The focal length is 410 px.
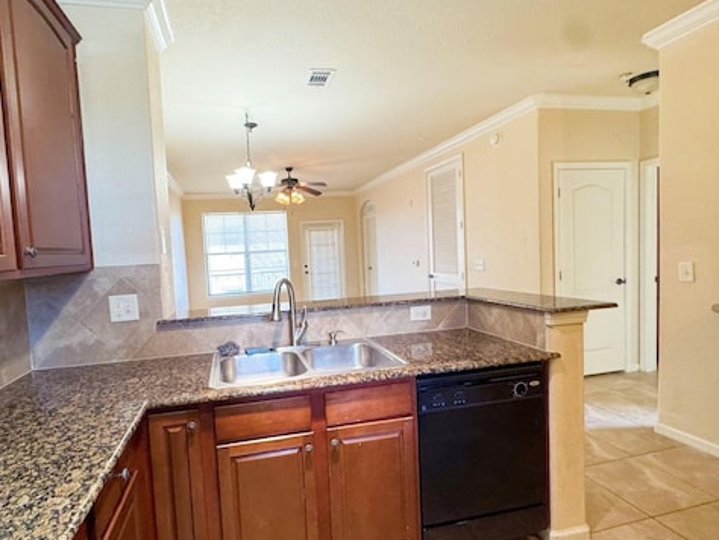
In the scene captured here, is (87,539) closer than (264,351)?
Yes

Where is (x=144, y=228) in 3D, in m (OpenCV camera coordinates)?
(-1.02, -0.20, 1.86)

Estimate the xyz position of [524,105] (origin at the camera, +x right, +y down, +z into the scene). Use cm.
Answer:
(142, -145, 386)

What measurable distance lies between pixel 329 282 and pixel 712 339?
21.7 ft

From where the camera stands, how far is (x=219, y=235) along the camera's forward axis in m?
7.76

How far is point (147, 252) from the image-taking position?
1.87 m

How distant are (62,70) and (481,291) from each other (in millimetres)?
2360

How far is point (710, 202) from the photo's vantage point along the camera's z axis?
2.68 m

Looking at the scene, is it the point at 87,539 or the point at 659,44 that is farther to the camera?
the point at 659,44

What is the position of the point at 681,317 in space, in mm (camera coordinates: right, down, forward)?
(2033, 310, 2882)

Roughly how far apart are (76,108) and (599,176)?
13.4 ft

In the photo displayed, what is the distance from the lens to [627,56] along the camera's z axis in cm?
311

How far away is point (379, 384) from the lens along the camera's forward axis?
64.5 inches

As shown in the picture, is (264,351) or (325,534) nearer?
(325,534)

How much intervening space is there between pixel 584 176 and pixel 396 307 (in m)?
2.63

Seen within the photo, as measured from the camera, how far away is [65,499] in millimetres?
802

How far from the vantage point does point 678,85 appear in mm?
2813

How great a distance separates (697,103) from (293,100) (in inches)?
105

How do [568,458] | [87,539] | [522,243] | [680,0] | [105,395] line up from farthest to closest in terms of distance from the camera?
1. [522,243]
2. [680,0]
3. [568,458]
4. [105,395]
5. [87,539]

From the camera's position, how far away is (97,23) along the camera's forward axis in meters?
1.79

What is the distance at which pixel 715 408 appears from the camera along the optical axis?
2742 mm

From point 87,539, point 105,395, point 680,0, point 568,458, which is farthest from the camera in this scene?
point 680,0

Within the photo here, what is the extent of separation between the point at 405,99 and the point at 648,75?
5.78ft
